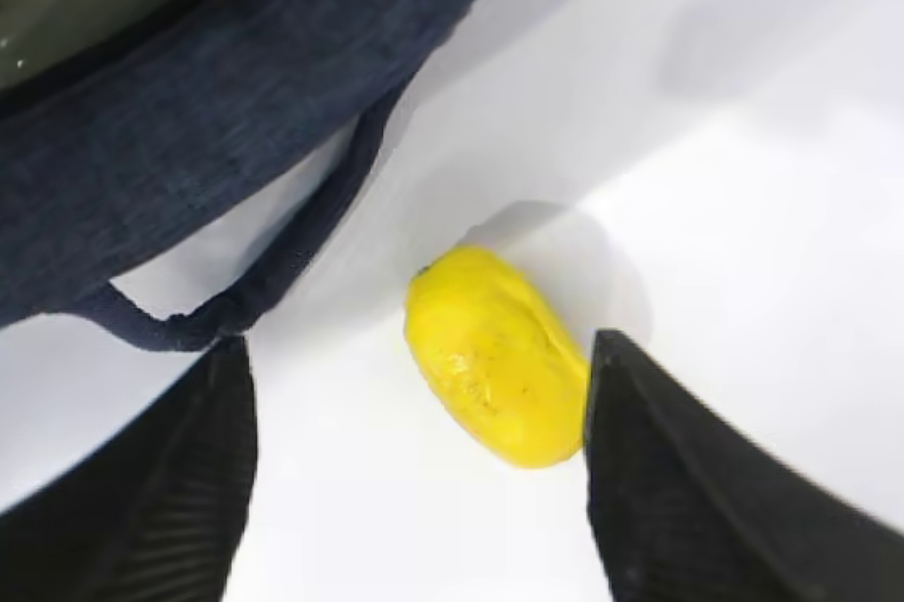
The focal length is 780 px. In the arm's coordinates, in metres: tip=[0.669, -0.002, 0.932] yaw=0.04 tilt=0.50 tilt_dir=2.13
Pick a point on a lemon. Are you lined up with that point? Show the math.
Lemon: pixel (499, 358)
Going straight down, the gripper lands at: (507, 307)
Gap right in the image ≈ -0.003 m
Gap up in the image ≈ -0.015 m
Image right, in the arm's axes = (cos(yaw), sin(yaw)) = (cos(0.04), sin(0.04)) = (0.999, 0.040)
Image up, in the arm's axes = (-sin(yaw), cos(yaw)) = (-0.040, 0.999)
Move = gap right × image right + gap up × image up = -0.003 × (0.999, 0.040) + (-0.015) × (-0.040, 0.999) = (-0.002, -0.015) m
Target = tip + move = (0.669, -0.002) + (-0.002, -0.015) = (0.667, -0.017) m
Distance to move = √((-0.002)² + (-0.015)²) = 0.015 m
Lined up (within 0.02 m)? 0.015 < 0.02, so yes
